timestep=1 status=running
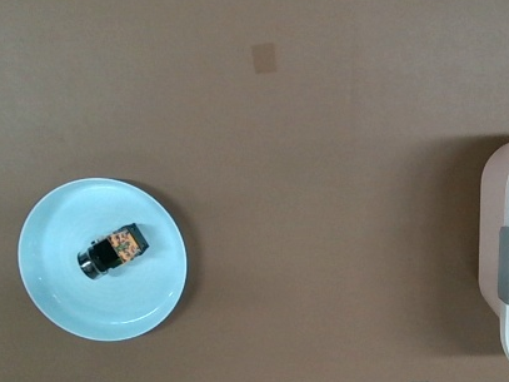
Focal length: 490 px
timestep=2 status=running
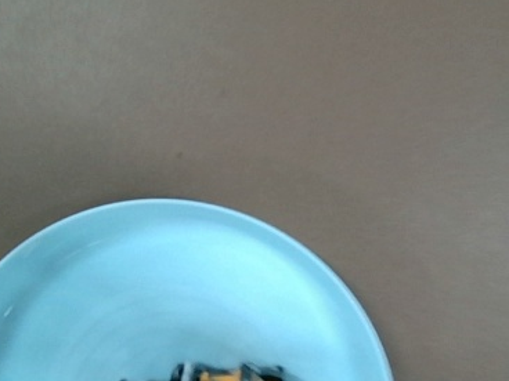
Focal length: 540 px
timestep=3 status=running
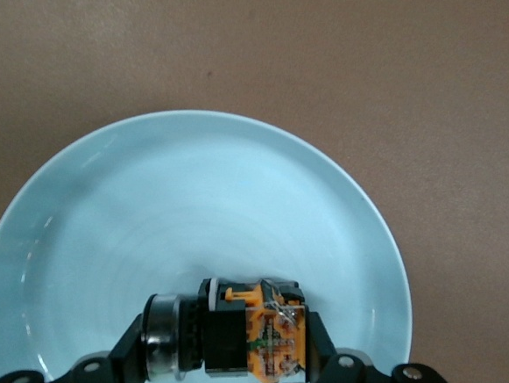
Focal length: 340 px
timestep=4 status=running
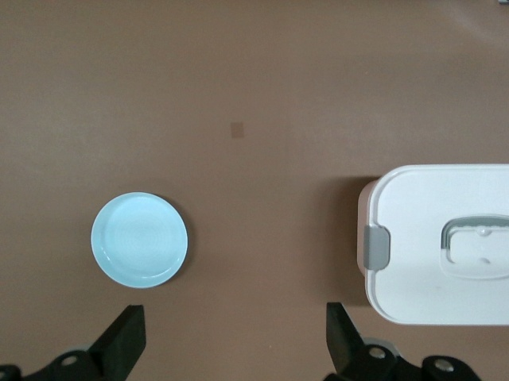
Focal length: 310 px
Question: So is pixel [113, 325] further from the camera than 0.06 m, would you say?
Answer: Yep

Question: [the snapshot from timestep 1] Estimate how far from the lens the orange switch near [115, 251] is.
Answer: 0.533 m

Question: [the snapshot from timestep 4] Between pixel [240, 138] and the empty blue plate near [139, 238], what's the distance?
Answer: 0.279 m

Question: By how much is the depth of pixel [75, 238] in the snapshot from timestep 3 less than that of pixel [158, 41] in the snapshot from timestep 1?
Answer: 0.372 m

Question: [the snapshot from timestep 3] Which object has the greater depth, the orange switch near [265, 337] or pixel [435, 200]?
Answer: Pixel [435, 200]

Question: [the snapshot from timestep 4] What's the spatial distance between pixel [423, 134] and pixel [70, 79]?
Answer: 0.684 m

